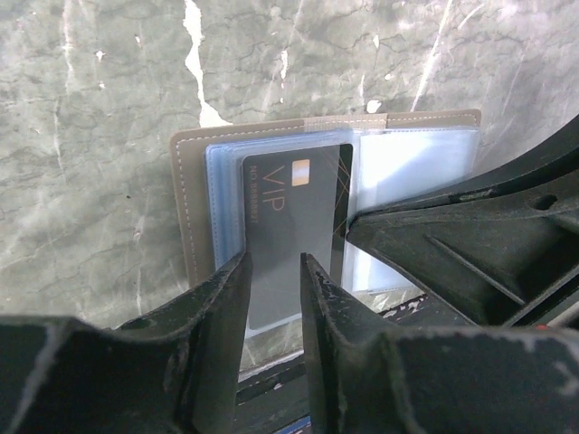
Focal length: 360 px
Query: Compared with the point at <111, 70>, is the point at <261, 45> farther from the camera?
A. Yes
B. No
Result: A
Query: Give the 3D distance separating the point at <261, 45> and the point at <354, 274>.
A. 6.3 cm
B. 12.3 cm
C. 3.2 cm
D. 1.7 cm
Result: B
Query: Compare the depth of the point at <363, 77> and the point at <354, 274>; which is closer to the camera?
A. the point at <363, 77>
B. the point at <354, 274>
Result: A
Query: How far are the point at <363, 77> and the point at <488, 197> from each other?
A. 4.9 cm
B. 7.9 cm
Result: B
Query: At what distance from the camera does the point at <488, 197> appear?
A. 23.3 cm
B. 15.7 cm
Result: B
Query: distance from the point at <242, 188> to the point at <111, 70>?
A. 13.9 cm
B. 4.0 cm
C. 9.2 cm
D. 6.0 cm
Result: D
